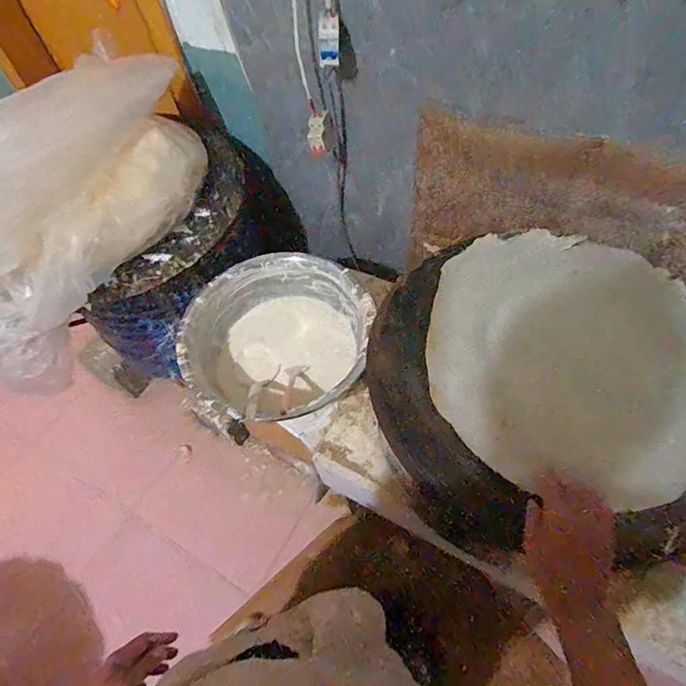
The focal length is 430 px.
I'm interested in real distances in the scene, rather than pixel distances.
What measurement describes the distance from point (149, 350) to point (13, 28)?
1071mm

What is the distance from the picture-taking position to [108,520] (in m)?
1.338

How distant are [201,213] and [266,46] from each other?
402 mm

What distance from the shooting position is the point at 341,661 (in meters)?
0.519

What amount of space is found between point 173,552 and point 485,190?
131.7 cm

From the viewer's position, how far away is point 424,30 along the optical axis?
75.9 centimetres

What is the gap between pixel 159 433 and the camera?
143.9cm

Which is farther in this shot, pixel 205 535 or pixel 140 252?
pixel 205 535

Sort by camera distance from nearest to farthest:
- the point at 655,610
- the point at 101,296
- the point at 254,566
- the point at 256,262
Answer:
the point at 655,610
the point at 101,296
the point at 256,262
the point at 254,566

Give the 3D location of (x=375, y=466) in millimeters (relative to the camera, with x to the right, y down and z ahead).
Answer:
(62, 240, 828)

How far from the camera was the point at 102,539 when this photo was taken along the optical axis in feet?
4.309

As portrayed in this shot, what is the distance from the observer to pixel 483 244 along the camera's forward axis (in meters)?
0.742

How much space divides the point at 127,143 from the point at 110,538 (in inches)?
44.57

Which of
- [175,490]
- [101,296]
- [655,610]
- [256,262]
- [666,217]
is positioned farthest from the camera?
[175,490]

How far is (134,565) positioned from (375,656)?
3.492ft

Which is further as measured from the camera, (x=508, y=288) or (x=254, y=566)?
(x=254, y=566)

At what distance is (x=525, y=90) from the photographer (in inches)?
31.05

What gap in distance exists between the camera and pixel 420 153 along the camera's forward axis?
949 mm

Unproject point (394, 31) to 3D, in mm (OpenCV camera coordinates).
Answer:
(94, -566, 778)

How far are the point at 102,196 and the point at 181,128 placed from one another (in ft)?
0.946

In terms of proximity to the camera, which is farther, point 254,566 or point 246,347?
point 254,566

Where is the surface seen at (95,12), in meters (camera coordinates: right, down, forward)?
(-0.745, -0.995, 1.289)

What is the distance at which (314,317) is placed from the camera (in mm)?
987
